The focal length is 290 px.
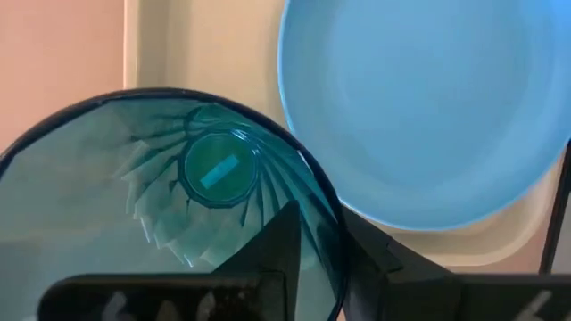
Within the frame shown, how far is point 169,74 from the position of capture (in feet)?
0.689

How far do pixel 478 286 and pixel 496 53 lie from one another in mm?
274

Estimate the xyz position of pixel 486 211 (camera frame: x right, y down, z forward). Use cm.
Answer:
(16.5, 4.0, 23.9)

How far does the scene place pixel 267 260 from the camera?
0.205 ft

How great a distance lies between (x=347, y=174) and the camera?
23.8 centimetres

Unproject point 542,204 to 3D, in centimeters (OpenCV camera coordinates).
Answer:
(22.5, 3.6, 25.3)

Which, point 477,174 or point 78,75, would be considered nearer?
point 78,75

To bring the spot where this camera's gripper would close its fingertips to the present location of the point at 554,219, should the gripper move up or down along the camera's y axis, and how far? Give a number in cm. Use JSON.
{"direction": "down", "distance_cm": 3.7}

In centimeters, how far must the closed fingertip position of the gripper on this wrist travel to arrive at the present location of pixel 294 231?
3.1

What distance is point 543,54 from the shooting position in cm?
22.9

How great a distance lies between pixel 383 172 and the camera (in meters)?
0.245

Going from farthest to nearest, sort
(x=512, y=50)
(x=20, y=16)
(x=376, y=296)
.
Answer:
(x=512, y=50), (x=20, y=16), (x=376, y=296)

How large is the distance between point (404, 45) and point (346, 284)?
21.5 cm

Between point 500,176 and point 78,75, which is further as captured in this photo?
point 500,176

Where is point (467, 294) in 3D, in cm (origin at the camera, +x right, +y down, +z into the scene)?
(2.2, 1.6, 3.5)

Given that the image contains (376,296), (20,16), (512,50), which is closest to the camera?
(376,296)

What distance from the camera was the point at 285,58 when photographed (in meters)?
0.213

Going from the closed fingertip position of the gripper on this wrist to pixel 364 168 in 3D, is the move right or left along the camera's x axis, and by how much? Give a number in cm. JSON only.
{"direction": "right", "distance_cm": 5.3}

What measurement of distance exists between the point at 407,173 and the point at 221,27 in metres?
0.190

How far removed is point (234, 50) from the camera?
213mm

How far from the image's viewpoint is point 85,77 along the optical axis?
0.682 feet

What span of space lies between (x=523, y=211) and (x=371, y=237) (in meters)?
0.267

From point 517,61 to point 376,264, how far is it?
0.866ft

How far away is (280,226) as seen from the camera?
0.270ft

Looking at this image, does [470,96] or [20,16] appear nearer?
[20,16]

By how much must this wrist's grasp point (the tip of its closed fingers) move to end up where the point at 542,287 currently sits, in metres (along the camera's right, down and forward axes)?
(0.021, -0.004, -0.075)

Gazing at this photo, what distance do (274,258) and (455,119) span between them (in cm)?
24.7
